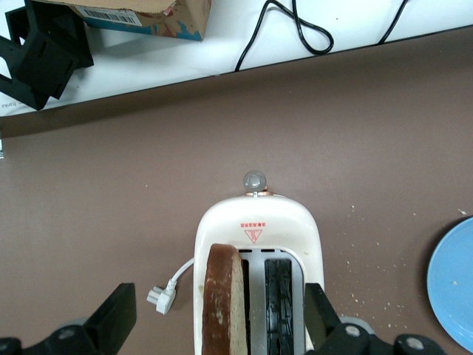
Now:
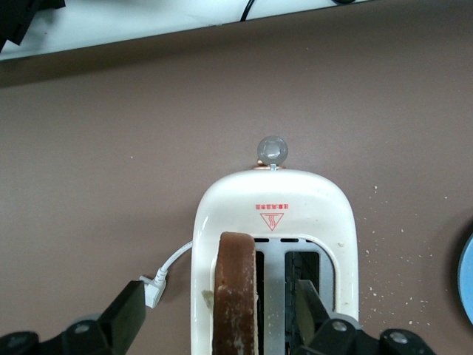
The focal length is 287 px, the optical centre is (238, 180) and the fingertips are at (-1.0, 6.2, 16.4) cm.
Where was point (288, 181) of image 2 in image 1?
[265, 205]
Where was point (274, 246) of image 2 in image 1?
[256, 255]
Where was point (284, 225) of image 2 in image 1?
[263, 239]
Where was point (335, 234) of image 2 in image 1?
[302, 245]
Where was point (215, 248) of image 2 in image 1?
[207, 255]
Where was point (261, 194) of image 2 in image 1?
[245, 215]
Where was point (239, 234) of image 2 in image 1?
[224, 245]
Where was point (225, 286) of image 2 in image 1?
[212, 279]
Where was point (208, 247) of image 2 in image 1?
[205, 257]
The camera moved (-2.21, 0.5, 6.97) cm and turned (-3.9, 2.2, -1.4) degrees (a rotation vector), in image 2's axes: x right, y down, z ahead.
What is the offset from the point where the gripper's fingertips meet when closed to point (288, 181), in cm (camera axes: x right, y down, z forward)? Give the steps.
In image 1: (265, 205)
Lens distortion: small
Corrected for the turn = (265, 205) rotated by (3.9, -2.2, 1.4) degrees = (253, 186)
Shift in x = 253 − 288 = -35 px
Pixels from centre = 253 − 238 = 15 px
Depth = (focal length × move right − pixels from centre × move ahead) / shift = (287 × (-2.21) − 15 × 6.97) / (-35) = (-634.27 − 104.55) / (-35) = -738.82 / (-35) = 21.1 cm
Right of the camera = (x − centre x) × depth / focal length = (288 − 238) × 21.1 / 287 = 3.7 cm
Down from the camera = (y − centre y) × depth / focal length = (181 − 180) × 21.1 / 287 = 0.1 cm
From the fingertips = (right, down, depth) − fingertips = (3.7, 0.1, 21.1) − (-1.0, 6.2, 16.4) = (4.7, -6.1, 4.7) cm
Between the fingers? no
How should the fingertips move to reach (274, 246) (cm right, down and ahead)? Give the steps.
In image 1: (256, 255)
Lens distortion: small
Corrected for the turn = (256, 255) rotated by (3.9, -2.2, 1.4) degrees = (243, 235)
Shift in x = 243 − 274 = -31 px
Pixels from centre = 243 − 238 = 5 px
Depth = (focal length × move right − pixels from centre × move ahead) / shift = (287 × (-2.21) − 5 × 6.97) / (-31) = (-634.27 − 34.85) / (-31) = -669.12 / (-31) = 21.6 cm
Right of the camera = (x − centre x) × depth / focal length = (274 − 238) × 21.6 / 287 = 2.7 cm
Down from the camera = (y − centre y) × depth / focal length = (246 − 180) × 21.6 / 287 = 5.0 cm
From the fingertips = (right, down, depth) − fingertips = (2.7, 5.0, 21.6) − (-1.0, 6.2, 16.4) = (3.7, -1.2, 5.2) cm
Between the fingers? no
